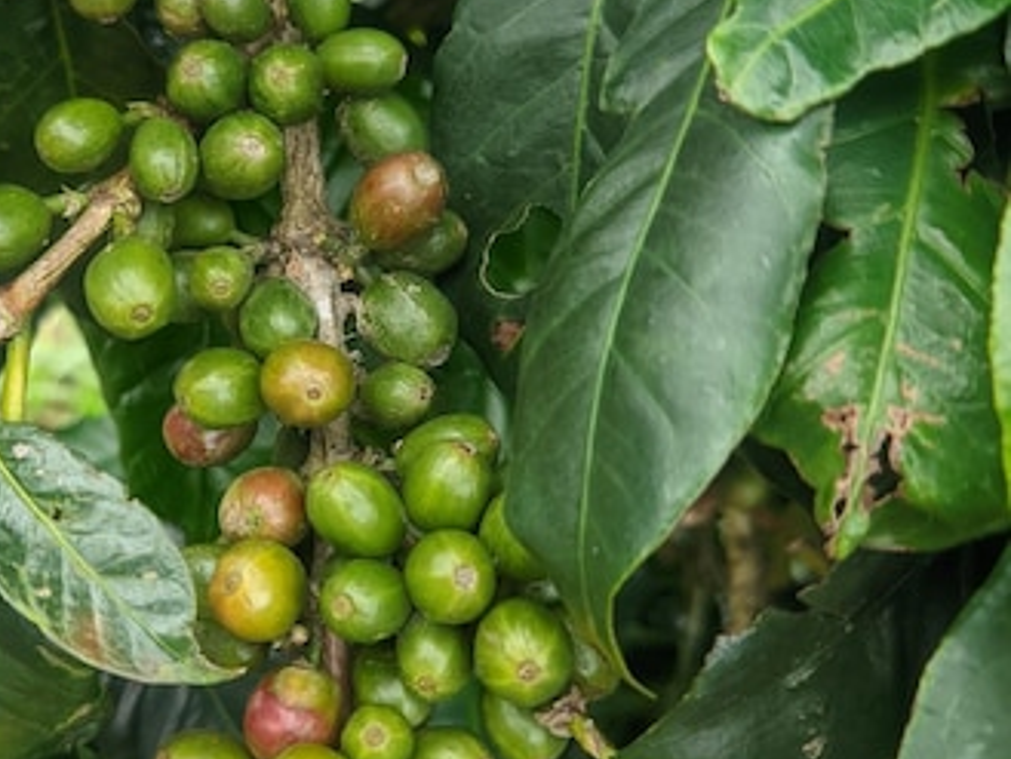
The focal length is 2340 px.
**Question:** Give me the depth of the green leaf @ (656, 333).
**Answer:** 317 mm

